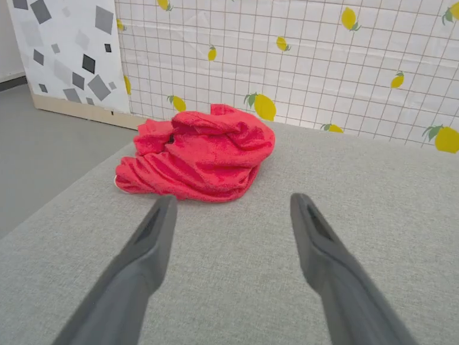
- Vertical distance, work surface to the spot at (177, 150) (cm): 5.1
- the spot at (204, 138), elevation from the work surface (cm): 6.0
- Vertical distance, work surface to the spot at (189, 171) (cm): 3.7
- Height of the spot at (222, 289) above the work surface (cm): 0.0
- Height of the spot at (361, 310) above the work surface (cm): 14.6
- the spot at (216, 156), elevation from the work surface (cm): 5.0
